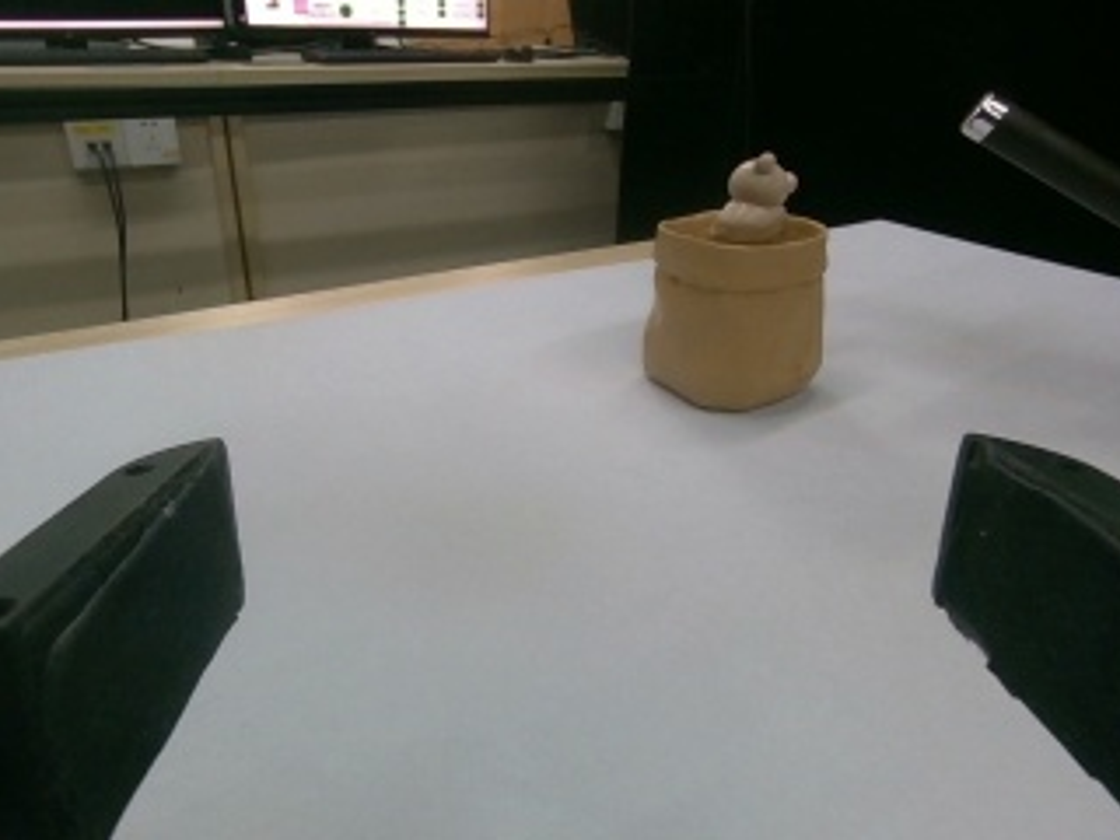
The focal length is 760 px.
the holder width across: 74 millimetres
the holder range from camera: 324 millimetres
